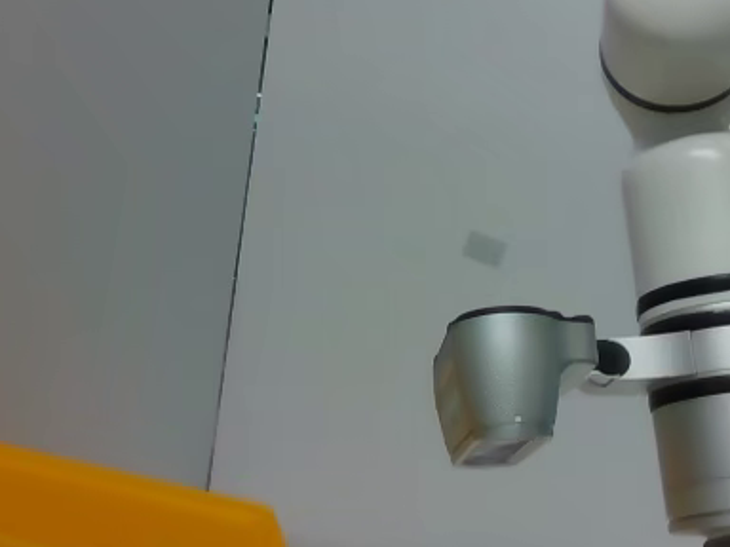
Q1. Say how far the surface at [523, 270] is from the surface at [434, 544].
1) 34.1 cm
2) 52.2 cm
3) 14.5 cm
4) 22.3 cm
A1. 4) 22.3 cm

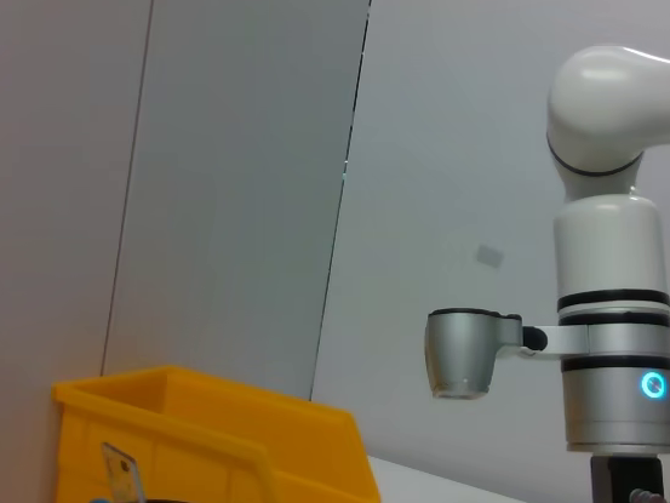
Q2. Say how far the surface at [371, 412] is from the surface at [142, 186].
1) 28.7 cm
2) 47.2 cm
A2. 2) 47.2 cm

